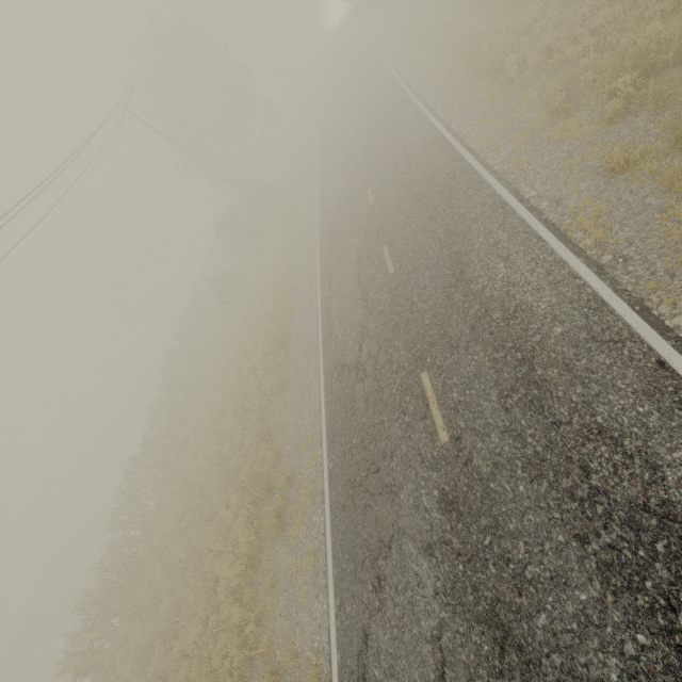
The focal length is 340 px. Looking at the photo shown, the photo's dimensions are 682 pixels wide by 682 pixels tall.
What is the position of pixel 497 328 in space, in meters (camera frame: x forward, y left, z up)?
(7.00, -3.20, 0.25)

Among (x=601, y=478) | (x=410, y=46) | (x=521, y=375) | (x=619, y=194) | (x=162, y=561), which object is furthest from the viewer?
(x=410, y=46)

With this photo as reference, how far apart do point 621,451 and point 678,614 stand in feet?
5.75

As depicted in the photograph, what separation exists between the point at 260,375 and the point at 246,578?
789 centimetres

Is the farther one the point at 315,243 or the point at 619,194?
the point at 315,243

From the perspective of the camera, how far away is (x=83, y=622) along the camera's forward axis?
561 inches

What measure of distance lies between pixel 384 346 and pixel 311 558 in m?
5.52

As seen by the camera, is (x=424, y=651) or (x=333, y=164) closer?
(x=424, y=651)

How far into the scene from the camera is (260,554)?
9656 millimetres

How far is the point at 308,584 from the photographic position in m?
7.93

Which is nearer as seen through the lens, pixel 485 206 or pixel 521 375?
pixel 521 375

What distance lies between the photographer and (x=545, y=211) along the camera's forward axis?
775 cm

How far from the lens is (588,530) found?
4.51m

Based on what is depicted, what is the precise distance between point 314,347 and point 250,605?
7878mm

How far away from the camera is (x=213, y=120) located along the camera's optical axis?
31.7 m

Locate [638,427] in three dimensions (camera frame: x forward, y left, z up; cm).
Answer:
(464, -406, -118)

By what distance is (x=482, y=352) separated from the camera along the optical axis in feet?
22.9

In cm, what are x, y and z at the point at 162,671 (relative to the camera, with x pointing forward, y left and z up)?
(1059, 554, -1027)

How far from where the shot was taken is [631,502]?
4344 mm

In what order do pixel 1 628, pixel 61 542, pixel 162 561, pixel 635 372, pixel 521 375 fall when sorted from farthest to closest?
pixel 1 628
pixel 61 542
pixel 162 561
pixel 521 375
pixel 635 372

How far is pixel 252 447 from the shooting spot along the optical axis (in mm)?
12883

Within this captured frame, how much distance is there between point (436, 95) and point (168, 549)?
73.4 feet
